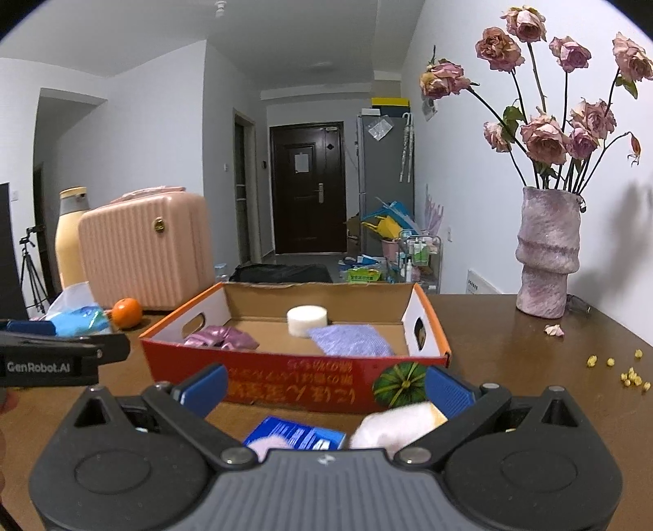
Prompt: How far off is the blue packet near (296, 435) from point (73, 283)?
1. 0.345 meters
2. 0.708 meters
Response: 2. 0.708 meters

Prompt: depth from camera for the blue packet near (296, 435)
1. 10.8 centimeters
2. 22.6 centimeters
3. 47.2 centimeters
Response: 2. 22.6 centimeters

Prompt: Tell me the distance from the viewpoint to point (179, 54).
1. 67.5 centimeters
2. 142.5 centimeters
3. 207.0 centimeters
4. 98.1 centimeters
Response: 3. 207.0 centimeters

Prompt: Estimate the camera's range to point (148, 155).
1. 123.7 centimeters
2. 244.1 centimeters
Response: 2. 244.1 centimeters

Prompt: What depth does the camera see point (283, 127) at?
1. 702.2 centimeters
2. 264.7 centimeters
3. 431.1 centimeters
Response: 3. 431.1 centimeters

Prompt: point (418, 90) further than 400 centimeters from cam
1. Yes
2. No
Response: 2. No

